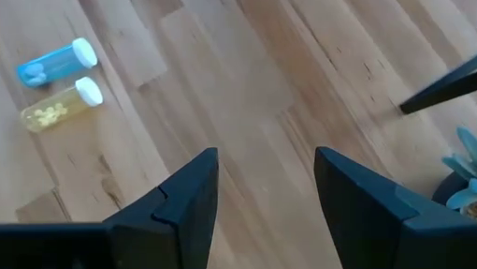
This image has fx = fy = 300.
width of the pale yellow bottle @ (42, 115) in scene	0.9 inches
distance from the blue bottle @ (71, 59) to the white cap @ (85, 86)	1.2 inches
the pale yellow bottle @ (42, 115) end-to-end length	3.0 inches
